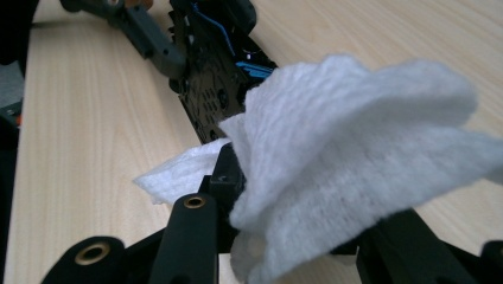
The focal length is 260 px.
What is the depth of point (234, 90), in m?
0.095
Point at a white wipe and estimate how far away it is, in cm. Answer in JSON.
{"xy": [354, 146], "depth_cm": 6.0}
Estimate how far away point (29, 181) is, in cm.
16.6
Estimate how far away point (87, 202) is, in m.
0.153
